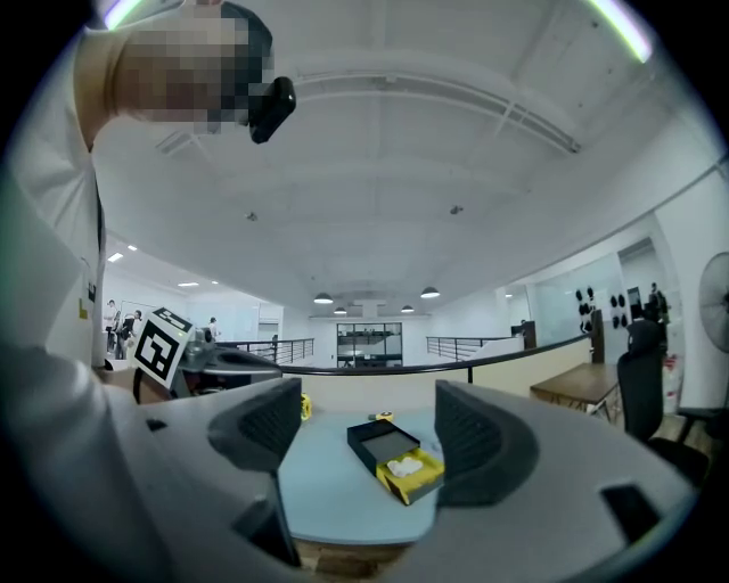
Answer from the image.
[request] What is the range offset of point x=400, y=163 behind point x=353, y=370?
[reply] 1.12 metres.
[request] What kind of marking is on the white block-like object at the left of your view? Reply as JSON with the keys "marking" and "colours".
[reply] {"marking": "square fiducial-style code", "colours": ["black", "white"]}
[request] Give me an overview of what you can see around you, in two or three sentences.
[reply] I'm looking through a fisheye lens, past two dark gripper fingers, at a pale blue tabletop with a black and yellow box on it. A person in a light top, with their face pixelated, is close by on the left. Beyond the table is a bright white indoor space with railings, hanging lamps, a desk and a dark office chair.
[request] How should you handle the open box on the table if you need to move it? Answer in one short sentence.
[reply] Grip it gently by its opposite sides and keep it level so the white contents don't spill out.
